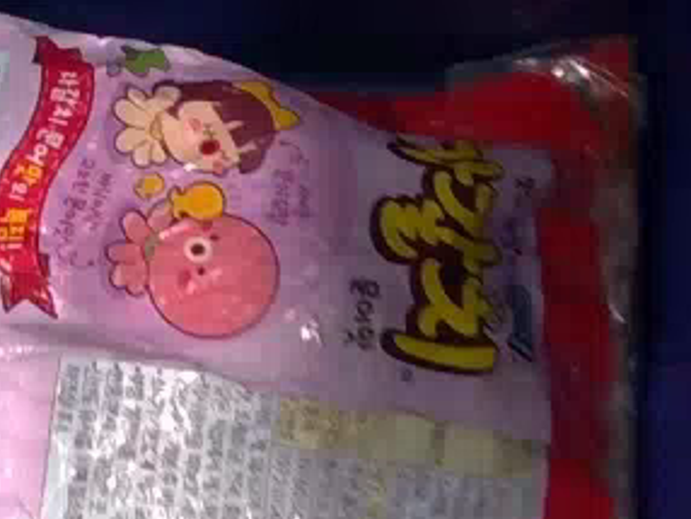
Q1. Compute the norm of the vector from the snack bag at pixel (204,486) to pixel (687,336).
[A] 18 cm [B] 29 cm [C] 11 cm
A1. C

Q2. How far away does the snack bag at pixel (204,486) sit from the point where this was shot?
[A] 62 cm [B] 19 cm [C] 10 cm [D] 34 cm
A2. B

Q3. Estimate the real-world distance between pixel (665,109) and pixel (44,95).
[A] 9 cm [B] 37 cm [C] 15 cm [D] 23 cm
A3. C

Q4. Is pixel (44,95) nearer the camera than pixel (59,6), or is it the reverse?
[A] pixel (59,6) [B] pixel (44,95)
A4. B

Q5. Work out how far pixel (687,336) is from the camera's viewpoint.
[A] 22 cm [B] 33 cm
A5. A

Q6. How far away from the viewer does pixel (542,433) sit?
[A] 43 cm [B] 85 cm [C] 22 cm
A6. C

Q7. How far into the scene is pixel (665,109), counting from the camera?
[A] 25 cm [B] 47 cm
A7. A

